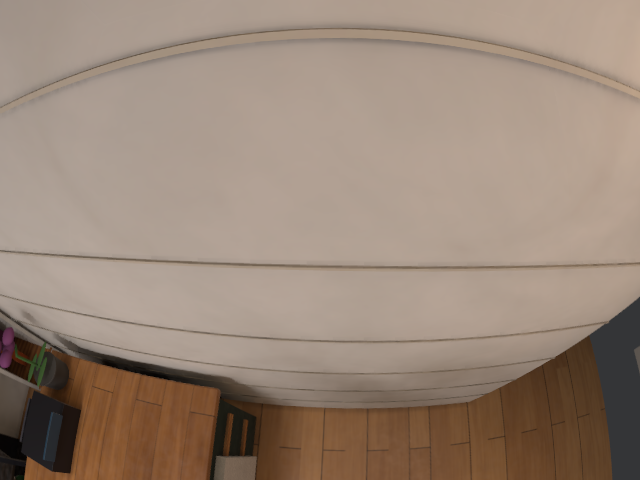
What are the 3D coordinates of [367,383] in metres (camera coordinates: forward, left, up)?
(1.226, -0.197, -0.596)

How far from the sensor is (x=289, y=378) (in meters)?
1.20

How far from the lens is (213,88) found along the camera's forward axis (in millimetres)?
275

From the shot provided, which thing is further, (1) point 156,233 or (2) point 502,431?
(2) point 502,431

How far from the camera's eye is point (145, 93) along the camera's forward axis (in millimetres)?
275

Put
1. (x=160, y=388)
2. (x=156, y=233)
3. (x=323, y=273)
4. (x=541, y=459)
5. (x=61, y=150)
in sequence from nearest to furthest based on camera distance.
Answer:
1. (x=61, y=150)
2. (x=156, y=233)
3. (x=323, y=273)
4. (x=160, y=388)
5. (x=541, y=459)

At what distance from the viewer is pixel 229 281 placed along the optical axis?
0.57 meters

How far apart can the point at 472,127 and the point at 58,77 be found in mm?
464

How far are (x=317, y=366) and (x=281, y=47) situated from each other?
98.0 cm

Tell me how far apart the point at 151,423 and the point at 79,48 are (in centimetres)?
138.3

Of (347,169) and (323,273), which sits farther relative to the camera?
(323,273)

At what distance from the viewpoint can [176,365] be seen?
123.4cm

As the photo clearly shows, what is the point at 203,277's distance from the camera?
22.45 inches

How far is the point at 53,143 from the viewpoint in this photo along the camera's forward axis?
12.45 inches

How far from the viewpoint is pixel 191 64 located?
0.831ft

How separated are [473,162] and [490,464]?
221.8cm

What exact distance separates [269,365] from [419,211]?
33.91 inches

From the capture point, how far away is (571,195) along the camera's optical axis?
35.0 centimetres

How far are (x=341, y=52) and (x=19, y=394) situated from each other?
3441 mm

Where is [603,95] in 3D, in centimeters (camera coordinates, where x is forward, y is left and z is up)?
(22.7, -31.3, 15.9)

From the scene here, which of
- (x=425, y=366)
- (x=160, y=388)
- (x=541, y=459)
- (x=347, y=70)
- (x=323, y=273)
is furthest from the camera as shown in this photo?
(x=541, y=459)

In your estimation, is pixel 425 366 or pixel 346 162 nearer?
pixel 346 162

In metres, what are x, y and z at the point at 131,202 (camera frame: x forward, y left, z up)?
(0.410, 0.277, 0.055)
